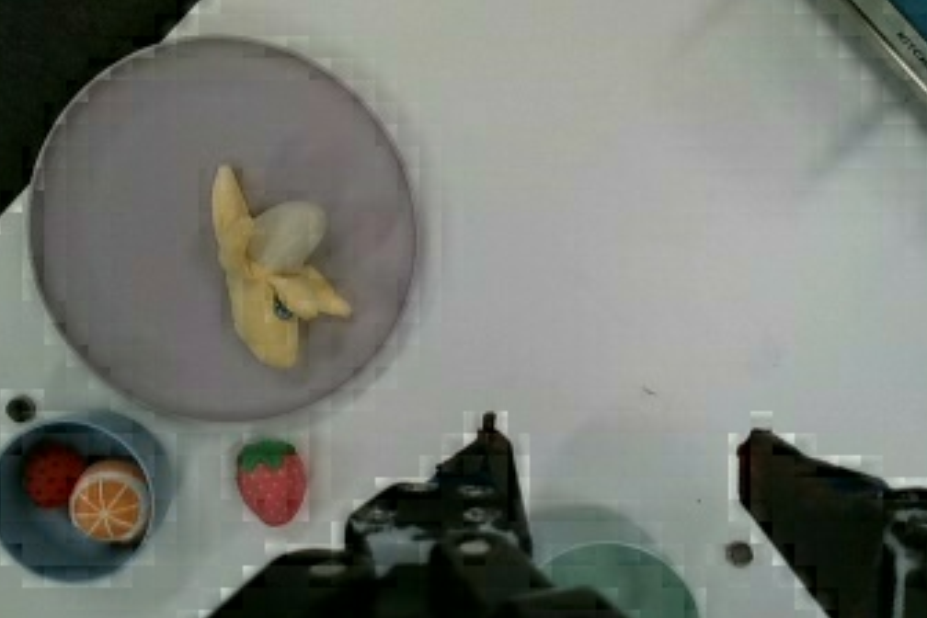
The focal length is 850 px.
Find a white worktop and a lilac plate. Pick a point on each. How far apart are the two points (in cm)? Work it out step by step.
White worktop: pixel (638, 241), depth ~ 53.6 cm
Lilac plate: pixel (117, 200), depth ~ 53.3 cm
Difference across the image ~ 32.7 cm
Depth difference = 53.6 - 53.3 = 0.3 cm
Total distance = sqrt(difference across the image**2 + depth difference**2) = sqrt(32.7**2 + 0.3**2) = 32.7 cm
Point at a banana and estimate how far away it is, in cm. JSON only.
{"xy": [268, 285], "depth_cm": 50.3}
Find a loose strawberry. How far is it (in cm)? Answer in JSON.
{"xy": [274, 481], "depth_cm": 51.0}
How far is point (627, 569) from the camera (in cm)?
51.8
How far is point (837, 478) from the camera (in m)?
0.14
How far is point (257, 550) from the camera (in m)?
0.54
